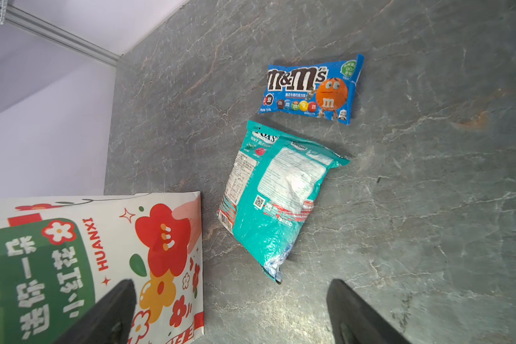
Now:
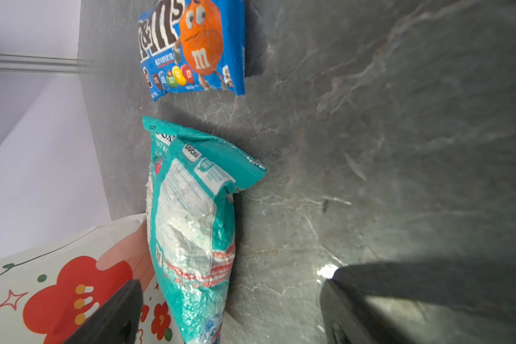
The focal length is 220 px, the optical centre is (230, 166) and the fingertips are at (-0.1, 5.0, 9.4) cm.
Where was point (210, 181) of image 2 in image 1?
[321, 159]
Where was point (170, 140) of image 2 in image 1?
[269, 138]
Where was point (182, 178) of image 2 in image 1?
[296, 157]
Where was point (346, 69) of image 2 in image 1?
[399, 127]
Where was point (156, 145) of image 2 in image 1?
[251, 140]
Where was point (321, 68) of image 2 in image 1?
[388, 124]
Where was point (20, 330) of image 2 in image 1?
[135, 238]
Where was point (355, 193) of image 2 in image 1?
[395, 174]
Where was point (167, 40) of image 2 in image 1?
[305, 87]
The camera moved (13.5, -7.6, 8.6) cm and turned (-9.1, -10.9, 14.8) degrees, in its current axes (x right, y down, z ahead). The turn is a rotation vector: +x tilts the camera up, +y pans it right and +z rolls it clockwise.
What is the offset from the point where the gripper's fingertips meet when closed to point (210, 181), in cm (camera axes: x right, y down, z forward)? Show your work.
Match in image 1: (321, 159)
Lens distortion: small
Without the rotation = (321, 159) rotated by (9.1, 10.9, -14.8) degrees = (367, 89)
Shift in x = 367 − 210 = 157 px
Pixels from centre = 367 − 230 = 137 px
Depth = (focal length × move right − pixels from centre × move ahead) / shift = (220 × 13.5 − 137 × 8.6) / 157 = (2970 − 1178.2) / 157 = 1791.8 / 157 = 11.4 cm
Right of the camera = (x − centre x) × depth / focal length = (210 − 230) × 11.4 / 220 = -1.0 cm
Down from the camera = (y − centre y) × depth / focal length = (181 − 166) × 11.4 / 220 = 0.8 cm
Offset = (right, down, depth) − fingertips = (-1.0, 0.8, 11.4) − (-0.1, 5.0, 9.4) = (-0.9, -4.2, 2.0) cm
Between the fingers? no
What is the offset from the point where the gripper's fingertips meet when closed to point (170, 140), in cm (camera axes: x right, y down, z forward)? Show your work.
Match in image 1: (269, 138)
Lens distortion: small
Without the rotation = (269, 138) rotated by (9.1, 10.9, -14.8) degrees = (302, 84)
Shift in x = 302 − 170 = 132 px
Pixels from centre = 302 − 230 = 72 px
Depth = (focal length × move right − pixels from centre × move ahead) / shift = (220 × 13.5 − 72 × 8.6) / 132 = (2970 − 619.2) / 132 = 2350.8 / 132 = 17.8 cm
Right of the camera = (x − centre x) × depth / focal length = (170 − 230) × 17.8 / 220 = -4.9 cm
Down from the camera = (y − centre y) × depth / focal length = (140 − 166) × 17.8 / 220 = -2.1 cm
Offset = (right, down, depth) − fingertips = (-4.9, -2.1, 17.8) − (-0.1, 5.0, 9.4) = (-4.8, -7.1, 8.4) cm
Between the fingers? no
